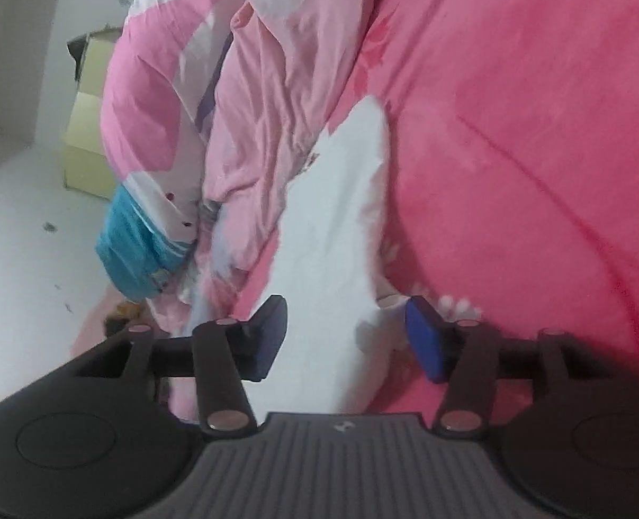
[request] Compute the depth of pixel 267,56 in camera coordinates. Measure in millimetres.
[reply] 539 millimetres
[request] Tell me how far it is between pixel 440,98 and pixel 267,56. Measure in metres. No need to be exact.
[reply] 0.40 metres
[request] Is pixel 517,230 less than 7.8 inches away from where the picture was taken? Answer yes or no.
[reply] yes
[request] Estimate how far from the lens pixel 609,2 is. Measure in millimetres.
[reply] 98 millimetres
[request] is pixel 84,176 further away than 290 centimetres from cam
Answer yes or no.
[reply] no
